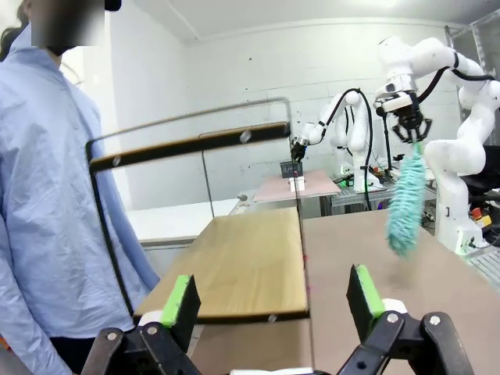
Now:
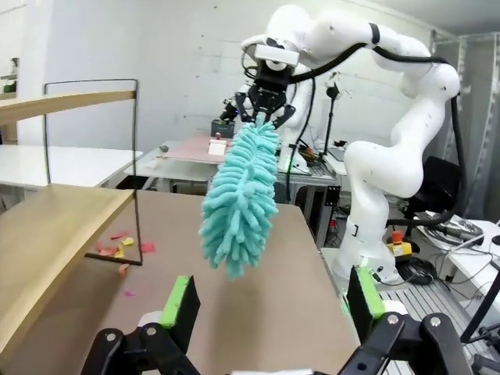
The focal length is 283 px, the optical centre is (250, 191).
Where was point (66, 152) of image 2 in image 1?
[165, 211]
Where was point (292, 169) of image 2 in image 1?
[369, 188]
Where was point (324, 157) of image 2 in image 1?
[391, 172]
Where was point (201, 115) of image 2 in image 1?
[263, 162]
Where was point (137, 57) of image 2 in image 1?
[191, 120]
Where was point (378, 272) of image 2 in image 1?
[472, 241]
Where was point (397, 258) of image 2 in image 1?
[482, 229]
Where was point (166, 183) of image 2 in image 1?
hidden
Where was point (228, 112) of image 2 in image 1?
[298, 150]
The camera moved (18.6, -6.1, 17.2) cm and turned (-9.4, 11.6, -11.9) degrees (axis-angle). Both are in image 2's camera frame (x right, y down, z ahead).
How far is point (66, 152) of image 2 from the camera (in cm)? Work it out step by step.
Match in image 1: (165, 211)
Lens distortion: too large to triangulate
Depth ≈ 127.5 cm
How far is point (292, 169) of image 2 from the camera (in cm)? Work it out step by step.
Match in image 1: (369, 188)
Lens distortion: too large to triangulate
Depth ≈ 181.7 cm
